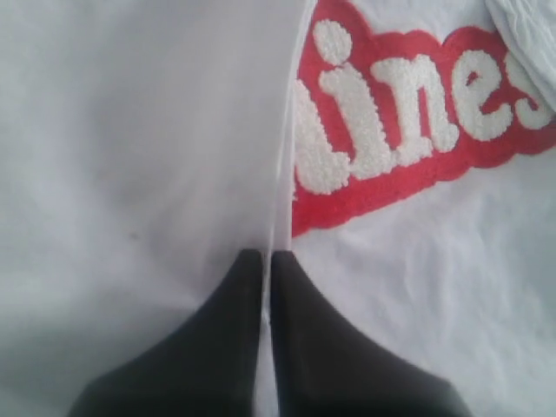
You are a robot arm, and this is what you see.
Q: How much further from the lens than the spot at pixel [115, 283] is the spot at pixel [339, 252], in centimetres? Round it.
A: 4 centimeters.
Q: Estimate the distance between the camera and the spot at pixel [51, 332]. Give it in centimetres. Round it.
A: 11 centimeters.
Q: Could you estimate how far the spot at pixel [62, 215] is from the camera, in centimetres? Round it.
A: 11 centimeters.
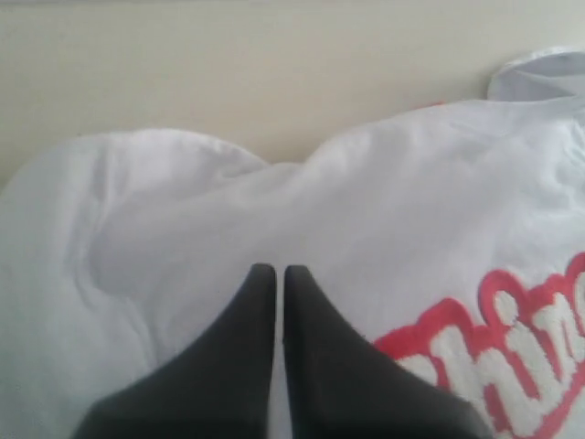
Q: Estimate the distance between the camera and the spot at pixel [79, 236]. Give it in centimetres. Round it.
A: 13 centimeters.
Q: Could you estimate how far the spot at pixel [365, 200] is from the camera, in centimetres? Round it.
A: 18 centimeters.
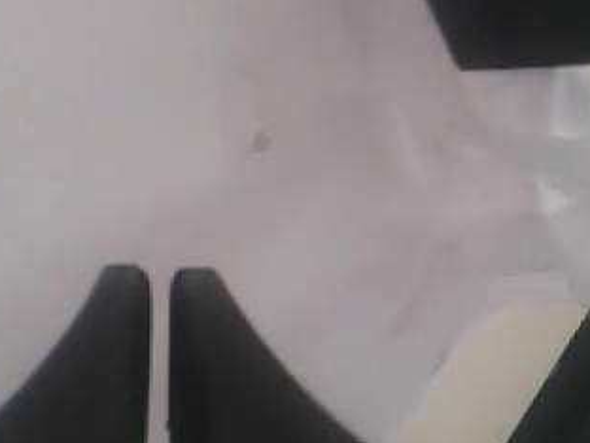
Q: Estimate the distance between the camera and the spot at pixel [333, 228]. Give it in centimetres. Round it.
A: 23 centimeters.
Q: Could you estimate how far the spot at pixel [343, 70] is from the camera, in centimetres? Round it.
A: 22 centimeters.
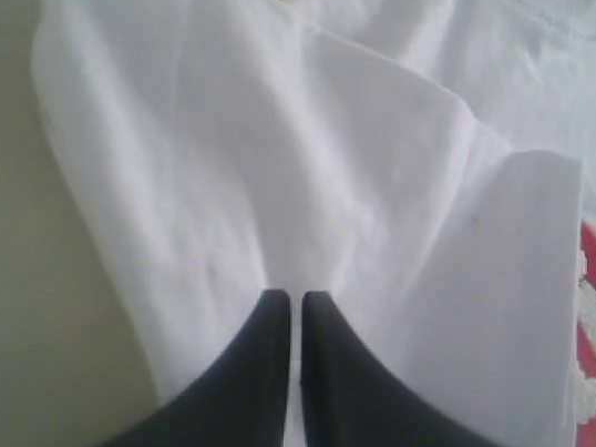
Q: Estimate the distance between the camera and the spot at pixel [13, 2]. Give it in centimetres. Round it.
A: 15 centimeters.
Q: Could you estimate how far the spot at pixel [421, 414] is from the camera, in centimetres? Round it.
A: 7 centimeters.
